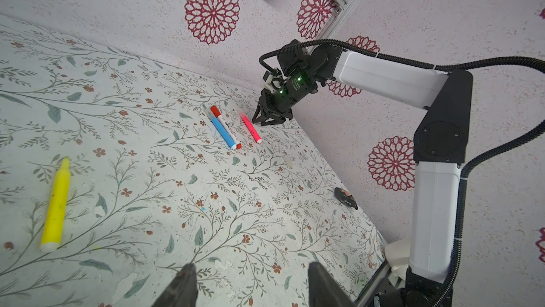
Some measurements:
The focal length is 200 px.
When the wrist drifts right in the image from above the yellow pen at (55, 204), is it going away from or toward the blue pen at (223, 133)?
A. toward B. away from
A
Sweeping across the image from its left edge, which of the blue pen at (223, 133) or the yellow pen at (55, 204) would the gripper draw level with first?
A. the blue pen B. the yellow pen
B
